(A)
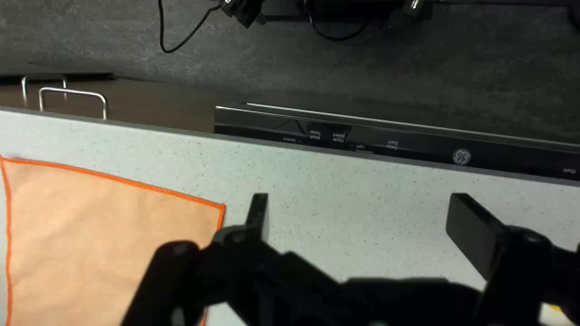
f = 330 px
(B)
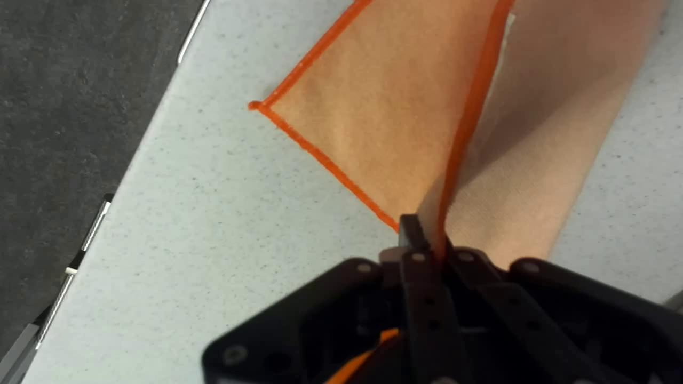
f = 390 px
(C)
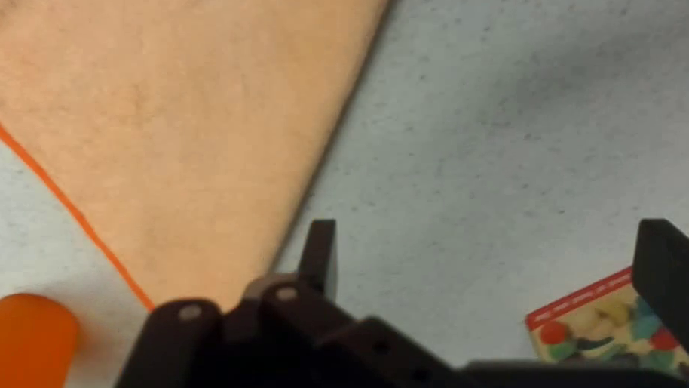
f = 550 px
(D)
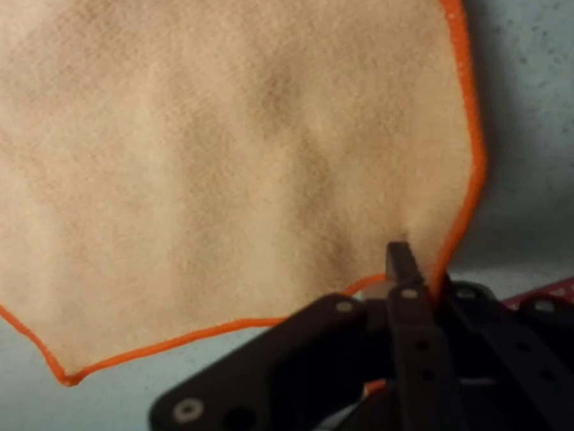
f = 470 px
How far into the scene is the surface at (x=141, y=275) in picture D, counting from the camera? Depth: 0.230 meters.
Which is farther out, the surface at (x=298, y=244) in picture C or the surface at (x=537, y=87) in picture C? The surface at (x=298, y=244) in picture C is more distant.
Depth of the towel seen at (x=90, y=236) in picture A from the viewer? I'd estimate 0.425 meters.
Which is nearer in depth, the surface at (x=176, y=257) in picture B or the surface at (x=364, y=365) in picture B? The surface at (x=364, y=365) in picture B is closest.
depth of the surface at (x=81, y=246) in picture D 0.225 meters.
